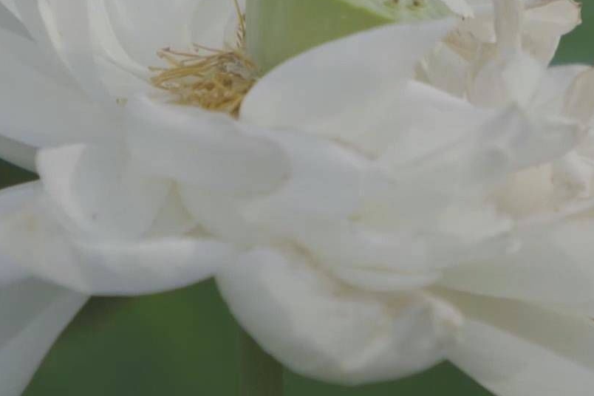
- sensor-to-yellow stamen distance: 0.48 metres
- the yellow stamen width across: 0.02 metres
